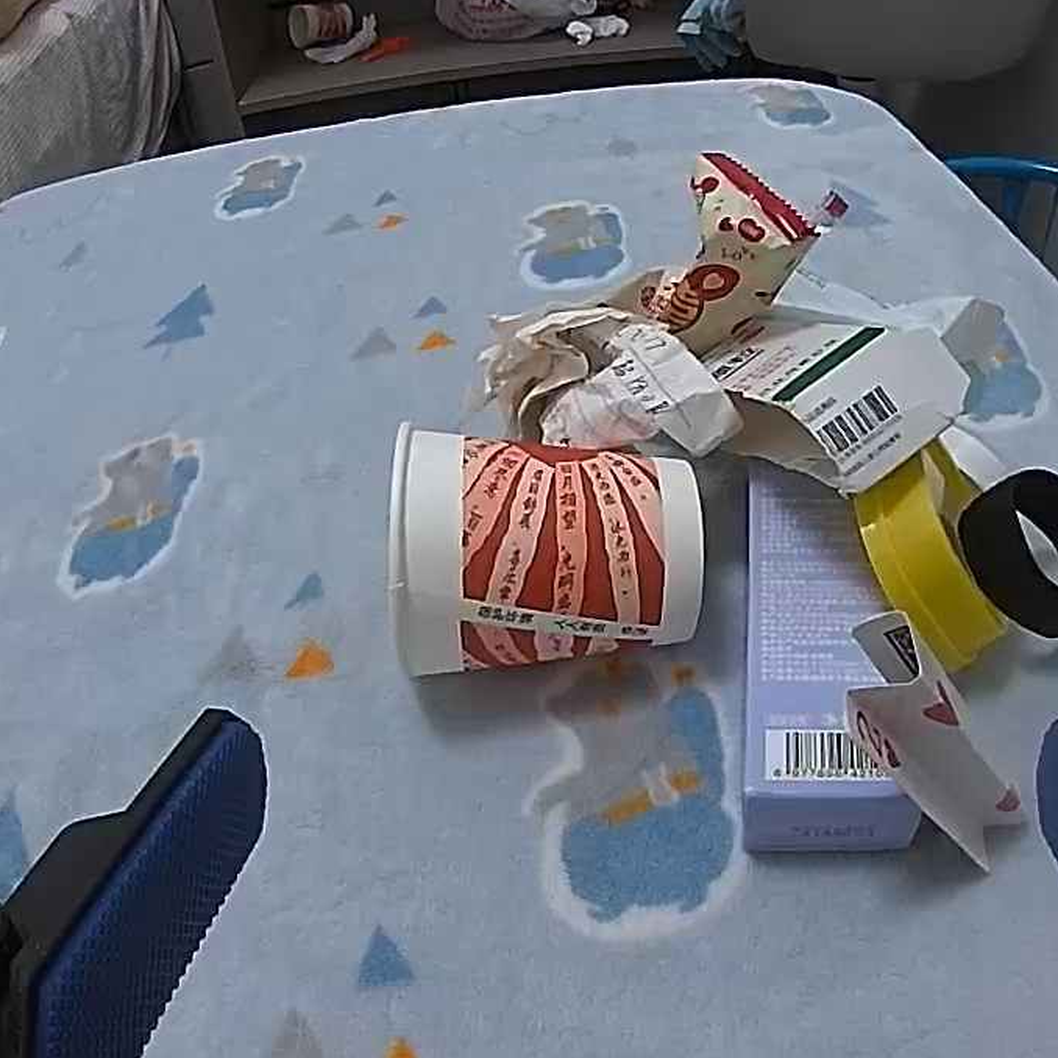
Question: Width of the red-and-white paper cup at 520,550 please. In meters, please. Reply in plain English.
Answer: Measured across, the red-and-white paper cup at 520,550 comes to 0.06 m.

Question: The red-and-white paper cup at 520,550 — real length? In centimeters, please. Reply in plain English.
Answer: The maximum extent of the red-and-white paper cup at 520,550 is roughly 8 cm.

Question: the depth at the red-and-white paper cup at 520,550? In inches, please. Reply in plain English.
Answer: From the lens, the red-and-white paper cup at 520,550 is about 9 in away.

